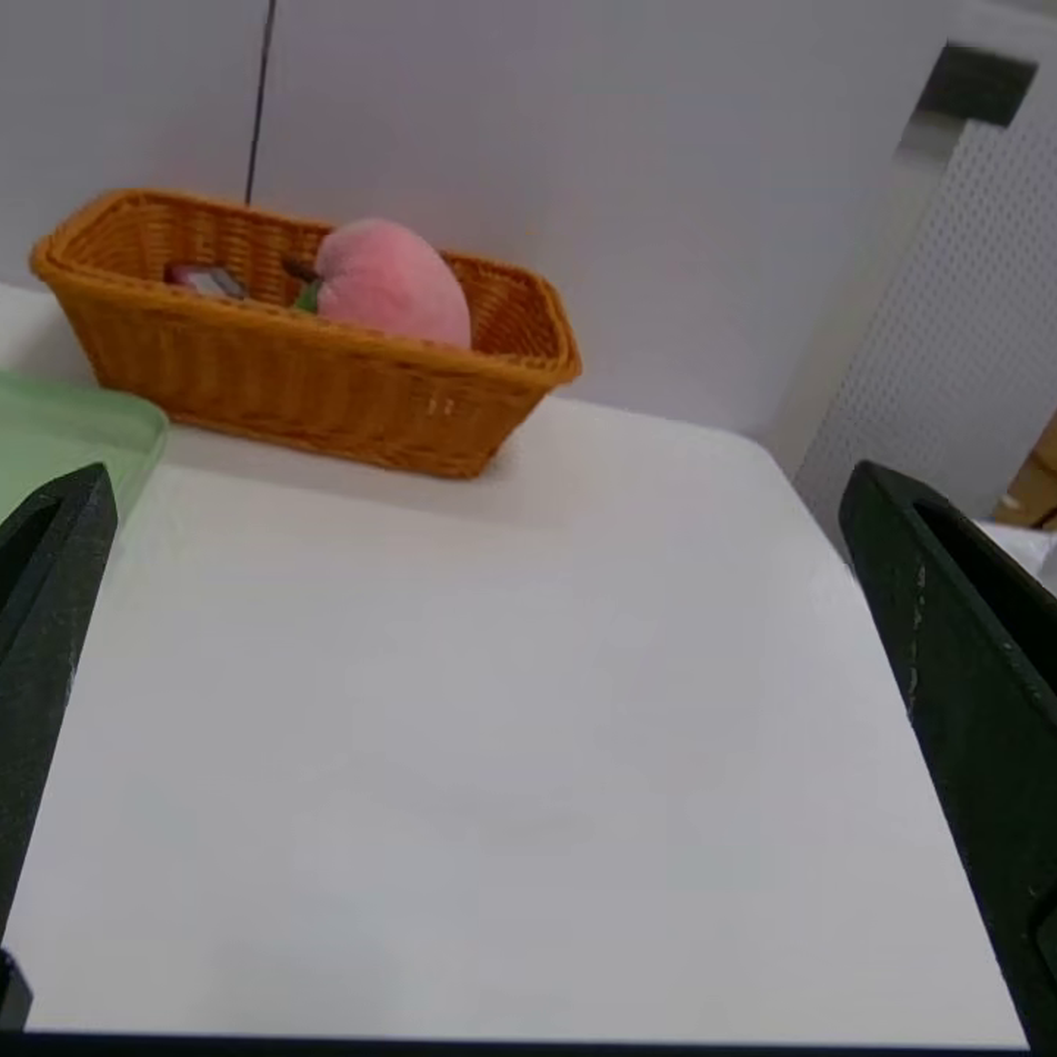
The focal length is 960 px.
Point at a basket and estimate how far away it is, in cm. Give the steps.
Position in the image: (276, 376)
Edge pixels: (40, 276), (551, 388)
Size in pixels = √((551 - 40)² + (388 - 276)²) = 523 px
Real size ≈ 25.8 cm
Distance from the camera = focal length × real size / size in pixels = 960 × 25.8 / 523 = 47.4 cm
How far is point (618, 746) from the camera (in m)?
0.385
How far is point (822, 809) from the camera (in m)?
0.377
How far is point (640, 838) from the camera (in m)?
0.342
